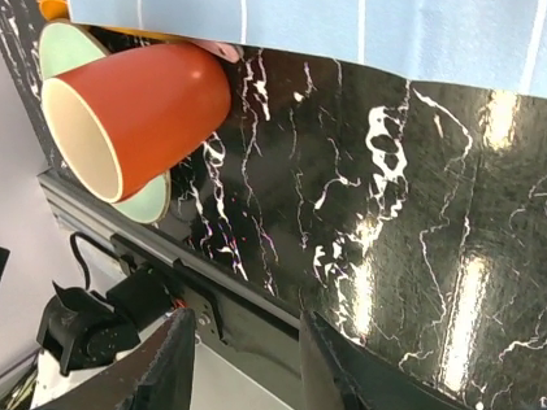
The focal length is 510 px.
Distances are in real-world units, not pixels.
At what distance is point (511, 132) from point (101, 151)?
247 millimetres

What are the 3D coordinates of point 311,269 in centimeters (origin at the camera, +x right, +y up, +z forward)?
(2.9, -5.0, 39.4)

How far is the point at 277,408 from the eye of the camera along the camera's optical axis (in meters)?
0.57

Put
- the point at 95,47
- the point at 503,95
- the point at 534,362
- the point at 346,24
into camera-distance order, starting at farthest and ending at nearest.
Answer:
the point at 95,47, the point at 534,362, the point at 346,24, the point at 503,95

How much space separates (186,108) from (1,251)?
0.30 meters

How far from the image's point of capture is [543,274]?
25.6 cm

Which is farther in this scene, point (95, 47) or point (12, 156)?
point (12, 156)

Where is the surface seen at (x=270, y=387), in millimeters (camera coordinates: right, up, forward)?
(-3, -201, 547)

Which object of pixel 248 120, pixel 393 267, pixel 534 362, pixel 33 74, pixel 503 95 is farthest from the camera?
pixel 33 74

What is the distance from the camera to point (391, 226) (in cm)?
31.2

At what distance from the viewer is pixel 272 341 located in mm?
494

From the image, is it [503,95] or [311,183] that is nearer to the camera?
[503,95]

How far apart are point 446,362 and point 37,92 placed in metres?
0.54

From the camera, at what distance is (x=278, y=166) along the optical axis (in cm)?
35.9

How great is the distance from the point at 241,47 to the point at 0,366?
0.77 metres

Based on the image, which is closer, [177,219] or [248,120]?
[248,120]

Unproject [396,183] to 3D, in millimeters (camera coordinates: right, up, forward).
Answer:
(70, 12, 293)

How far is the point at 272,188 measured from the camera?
0.38 meters

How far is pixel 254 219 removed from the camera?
414mm

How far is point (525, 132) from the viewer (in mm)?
229

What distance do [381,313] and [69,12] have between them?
34.6cm

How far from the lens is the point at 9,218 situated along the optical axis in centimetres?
75.8

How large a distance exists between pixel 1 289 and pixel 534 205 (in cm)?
79.2
